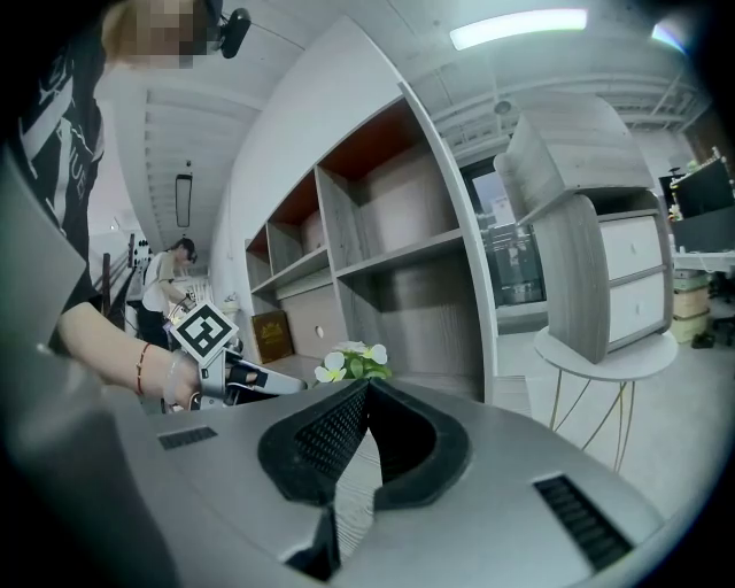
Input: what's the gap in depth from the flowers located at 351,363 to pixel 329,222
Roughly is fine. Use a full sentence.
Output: Depth-wise, pixel 329,222 exceeds the flowers located at 351,363 by 5 in.
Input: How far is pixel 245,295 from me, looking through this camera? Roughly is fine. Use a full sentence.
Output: The z-distance from the camera to pixel 245,295 is 50 in.
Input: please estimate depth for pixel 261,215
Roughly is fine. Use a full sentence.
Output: In camera coordinates, pixel 261,215 has a depth of 35 in.
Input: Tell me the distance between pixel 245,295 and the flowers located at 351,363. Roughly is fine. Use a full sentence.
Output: A straight line from pixel 245,295 to the flowers located at 351,363 would be 56 in long.
